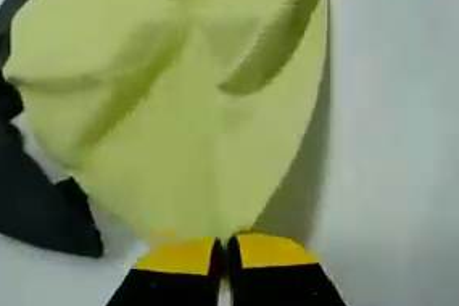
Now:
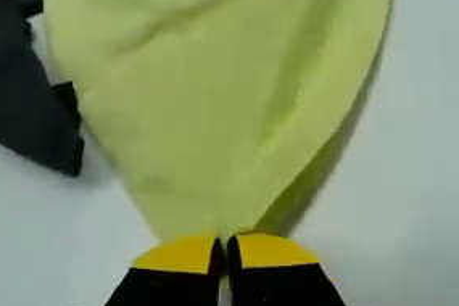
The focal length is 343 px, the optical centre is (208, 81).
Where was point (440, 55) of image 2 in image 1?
[387, 57]
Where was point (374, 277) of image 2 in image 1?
[372, 274]
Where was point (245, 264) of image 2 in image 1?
on the gripper
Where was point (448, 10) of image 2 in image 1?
[387, 8]
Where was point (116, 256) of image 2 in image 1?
out of view
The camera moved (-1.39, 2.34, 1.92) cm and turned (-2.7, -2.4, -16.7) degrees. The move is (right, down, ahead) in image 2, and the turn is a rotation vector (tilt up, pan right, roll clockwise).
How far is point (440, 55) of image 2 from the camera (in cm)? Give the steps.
Match in image 1: (387, 57)
Lens distortion: too large to triangulate
Estimated depth ≈ 15.4 cm
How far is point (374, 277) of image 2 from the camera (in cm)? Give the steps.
Match in image 1: (372, 274)
Lens distortion: too large to triangulate
Estimated depth ≈ 11.1 cm
